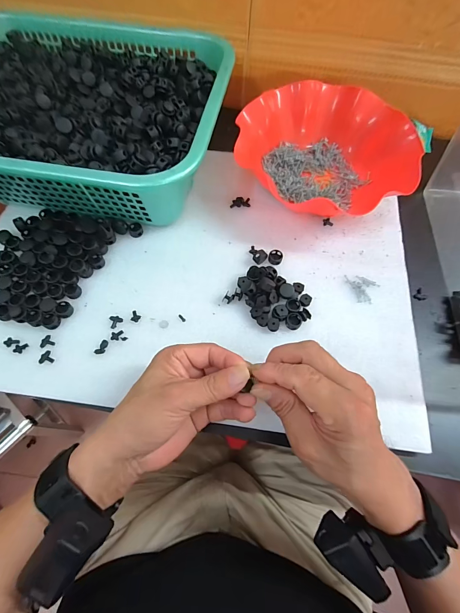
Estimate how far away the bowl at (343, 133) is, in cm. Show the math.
Edge pixels: (233, 149), (424, 149)
Physical span ≈ 26.2 cm
Span in the image = 424 - 233 = 191 px
Focal length ≈ 310 px
Distance from the camera = focal length · physical span / span in the image = 310 · 26.2 / 191 = 42.5 cm
